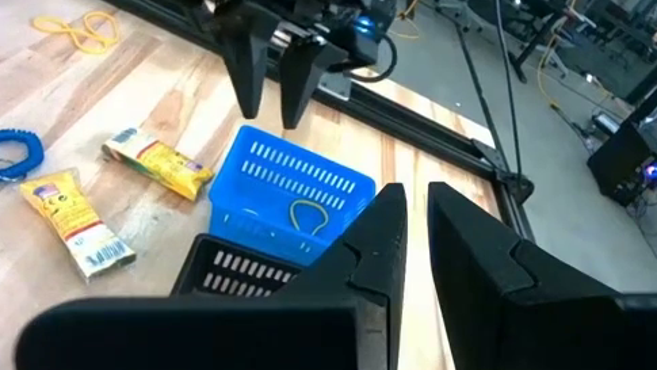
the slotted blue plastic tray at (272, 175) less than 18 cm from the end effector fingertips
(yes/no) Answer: No
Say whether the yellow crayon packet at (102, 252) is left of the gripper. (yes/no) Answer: Yes
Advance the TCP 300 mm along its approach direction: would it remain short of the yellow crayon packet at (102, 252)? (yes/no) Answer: No
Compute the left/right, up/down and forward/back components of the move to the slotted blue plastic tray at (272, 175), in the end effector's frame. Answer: 12.9 cm left, 15.2 cm down, 32.5 cm forward
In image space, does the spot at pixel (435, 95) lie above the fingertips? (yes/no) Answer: Yes
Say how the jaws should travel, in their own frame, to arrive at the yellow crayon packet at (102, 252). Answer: 21.4 cm left, 13.7 cm down, 16.8 cm forward
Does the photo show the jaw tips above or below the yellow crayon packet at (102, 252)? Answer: Above
